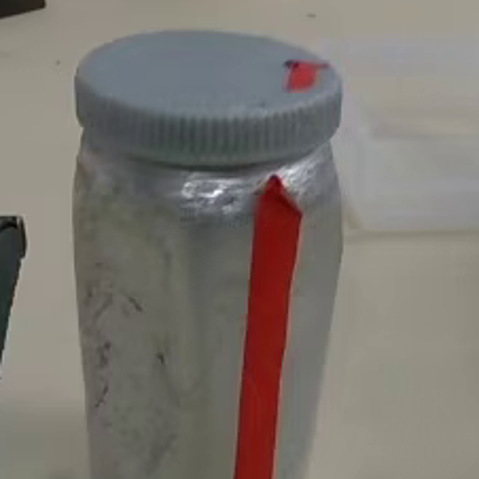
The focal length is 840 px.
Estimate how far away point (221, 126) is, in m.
0.129
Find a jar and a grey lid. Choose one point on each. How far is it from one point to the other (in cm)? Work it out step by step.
Jar: pixel (204, 325), depth ≈ 14.1 cm
Grey lid: pixel (204, 96), depth ≈ 13.4 cm
Gap across the image ≈ 3.8 cm
Depth gap = 14.1 − 13.4 = 0.7 cm
Distance = √(gap across the image² + depth gap²) = √(3.8² + 0.7²) = 3.9 cm
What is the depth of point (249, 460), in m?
0.160
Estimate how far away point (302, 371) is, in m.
0.157
